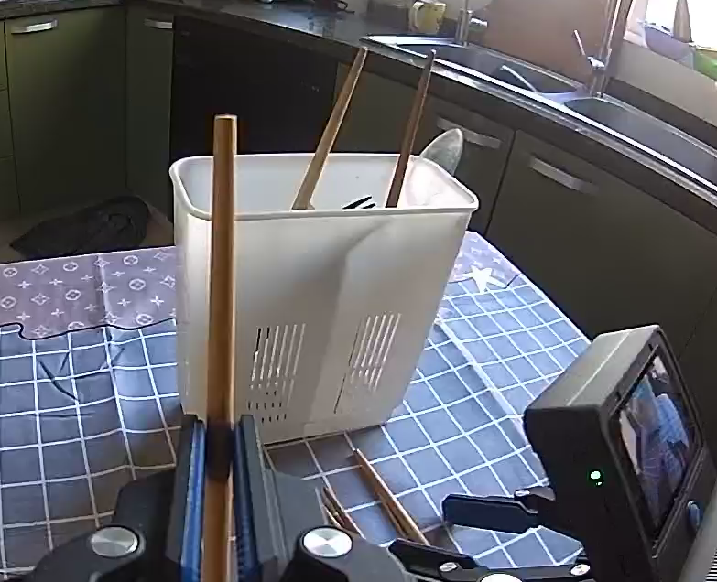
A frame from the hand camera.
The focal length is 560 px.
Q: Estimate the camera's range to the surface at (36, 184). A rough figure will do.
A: 157 centimeters
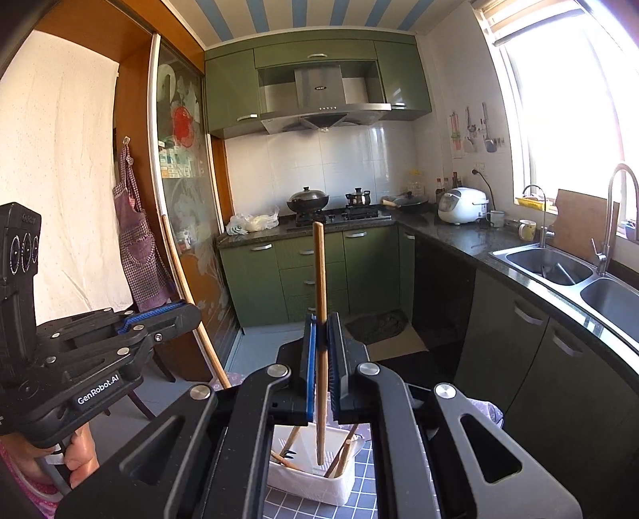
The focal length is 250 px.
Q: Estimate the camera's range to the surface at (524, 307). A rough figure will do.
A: 54 centimeters
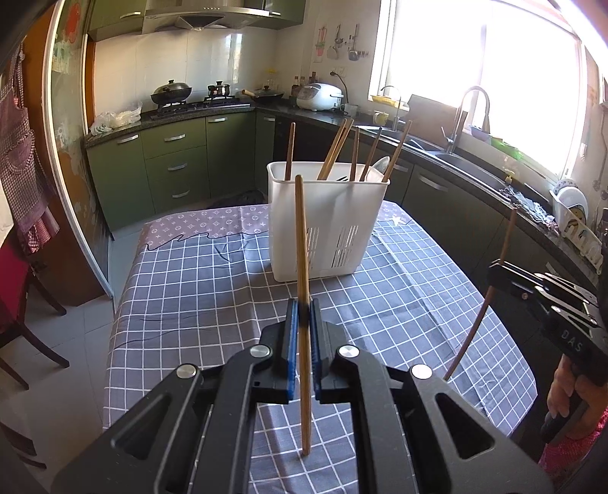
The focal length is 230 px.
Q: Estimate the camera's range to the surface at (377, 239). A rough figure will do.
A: 44 centimeters
